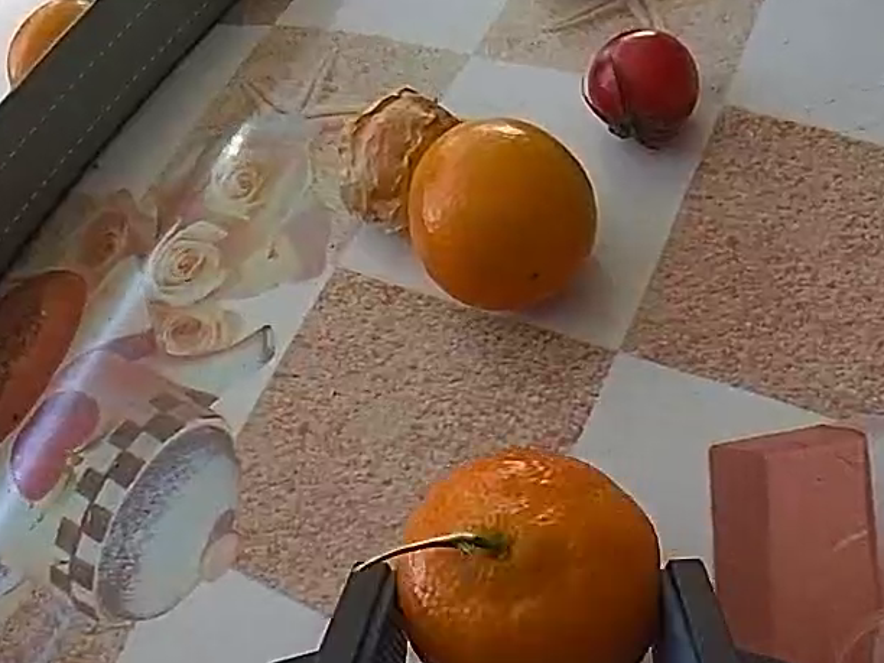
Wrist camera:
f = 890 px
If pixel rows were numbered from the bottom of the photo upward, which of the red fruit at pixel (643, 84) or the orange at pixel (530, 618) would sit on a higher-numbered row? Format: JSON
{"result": "the red fruit"}

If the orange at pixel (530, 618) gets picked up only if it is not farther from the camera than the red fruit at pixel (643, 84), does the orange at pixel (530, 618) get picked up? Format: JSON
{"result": "yes"}

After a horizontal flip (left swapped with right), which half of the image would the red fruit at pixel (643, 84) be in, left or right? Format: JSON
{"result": "left"}

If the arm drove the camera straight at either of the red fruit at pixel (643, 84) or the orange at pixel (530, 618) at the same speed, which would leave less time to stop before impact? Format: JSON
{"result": "the orange"}

